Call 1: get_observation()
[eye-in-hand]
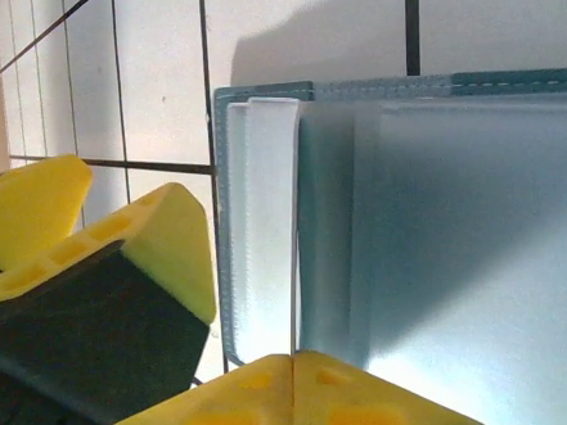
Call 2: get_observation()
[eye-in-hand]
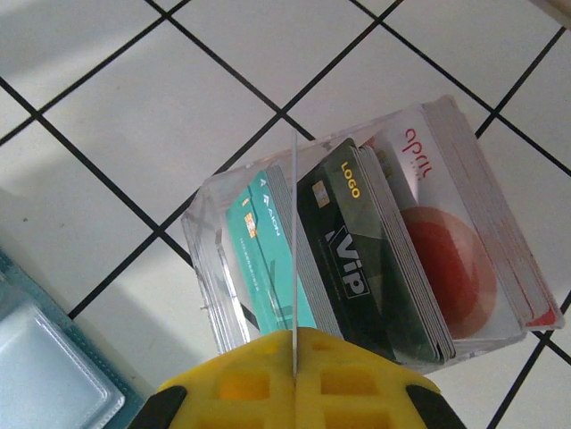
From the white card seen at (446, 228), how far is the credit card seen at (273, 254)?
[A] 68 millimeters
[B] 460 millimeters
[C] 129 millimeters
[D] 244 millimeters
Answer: [A] 68 millimeters
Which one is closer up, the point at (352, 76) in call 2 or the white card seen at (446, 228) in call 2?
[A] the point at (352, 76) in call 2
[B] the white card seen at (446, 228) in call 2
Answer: [B] the white card seen at (446, 228) in call 2
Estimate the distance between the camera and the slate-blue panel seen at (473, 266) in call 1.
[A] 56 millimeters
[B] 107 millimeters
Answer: [B] 107 millimeters
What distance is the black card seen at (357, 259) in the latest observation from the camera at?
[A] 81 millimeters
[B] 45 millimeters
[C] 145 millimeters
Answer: [C] 145 millimeters
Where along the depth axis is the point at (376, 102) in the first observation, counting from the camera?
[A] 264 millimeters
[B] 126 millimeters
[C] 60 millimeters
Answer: [B] 126 millimeters
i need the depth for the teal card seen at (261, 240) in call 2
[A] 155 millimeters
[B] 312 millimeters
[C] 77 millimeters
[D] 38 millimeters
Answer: [A] 155 millimeters
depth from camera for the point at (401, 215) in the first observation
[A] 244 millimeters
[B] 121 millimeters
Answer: [B] 121 millimeters
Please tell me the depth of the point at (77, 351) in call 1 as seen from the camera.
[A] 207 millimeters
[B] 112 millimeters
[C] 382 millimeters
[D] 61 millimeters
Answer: [B] 112 millimeters
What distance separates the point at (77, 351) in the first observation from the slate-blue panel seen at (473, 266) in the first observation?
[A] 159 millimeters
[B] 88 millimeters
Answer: [B] 88 millimeters
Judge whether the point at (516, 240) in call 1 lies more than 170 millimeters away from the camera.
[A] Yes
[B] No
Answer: [B] No
